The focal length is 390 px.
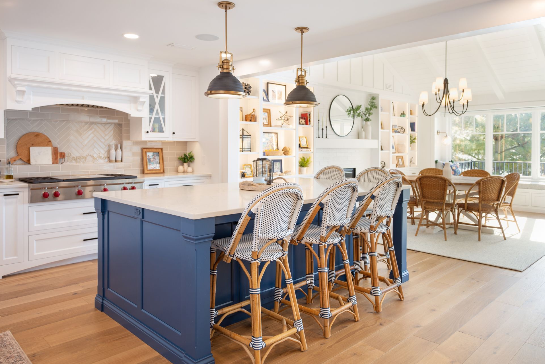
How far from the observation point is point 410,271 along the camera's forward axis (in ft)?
13.5

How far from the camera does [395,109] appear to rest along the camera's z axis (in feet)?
29.5

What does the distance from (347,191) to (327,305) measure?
79 cm

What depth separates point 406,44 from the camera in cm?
373

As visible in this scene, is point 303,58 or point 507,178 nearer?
point 303,58

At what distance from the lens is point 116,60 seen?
15.7ft

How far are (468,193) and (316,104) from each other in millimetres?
3096

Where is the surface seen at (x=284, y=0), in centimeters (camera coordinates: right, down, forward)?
(10, -148, 322)

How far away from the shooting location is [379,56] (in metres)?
7.93

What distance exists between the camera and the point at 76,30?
398 cm

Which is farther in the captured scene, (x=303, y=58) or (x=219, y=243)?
(x=303, y=58)

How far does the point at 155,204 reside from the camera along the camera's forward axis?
2.45m

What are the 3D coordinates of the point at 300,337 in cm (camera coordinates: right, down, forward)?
(17, 98, 249)

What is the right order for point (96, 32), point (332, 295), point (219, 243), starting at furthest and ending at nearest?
point (96, 32), point (332, 295), point (219, 243)

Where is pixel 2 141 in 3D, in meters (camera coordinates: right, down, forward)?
(-3.01, -0.45, 4.39)

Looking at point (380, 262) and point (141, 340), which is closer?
point (141, 340)

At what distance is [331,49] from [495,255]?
10.1 feet

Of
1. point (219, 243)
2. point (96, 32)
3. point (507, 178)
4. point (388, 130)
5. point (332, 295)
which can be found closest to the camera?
point (219, 243)

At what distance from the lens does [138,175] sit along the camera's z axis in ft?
17.9

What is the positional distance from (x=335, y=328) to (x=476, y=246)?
3.23 metres

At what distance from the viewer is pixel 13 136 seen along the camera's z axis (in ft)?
14.7

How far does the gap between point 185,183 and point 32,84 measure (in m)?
2.10

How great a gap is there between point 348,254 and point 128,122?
3.50 m
